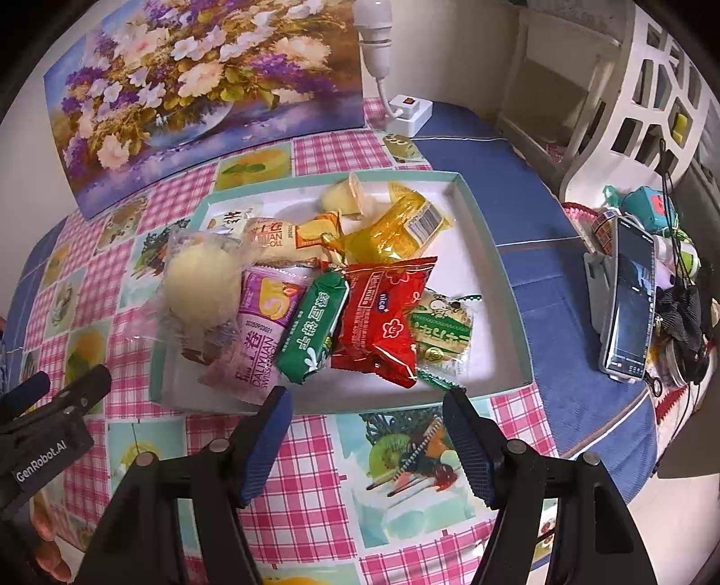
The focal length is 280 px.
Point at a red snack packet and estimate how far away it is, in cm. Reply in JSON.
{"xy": [376, 342], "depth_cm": 15.8}
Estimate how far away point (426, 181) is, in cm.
27.5
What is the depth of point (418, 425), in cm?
18.7
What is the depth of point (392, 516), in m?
0.154
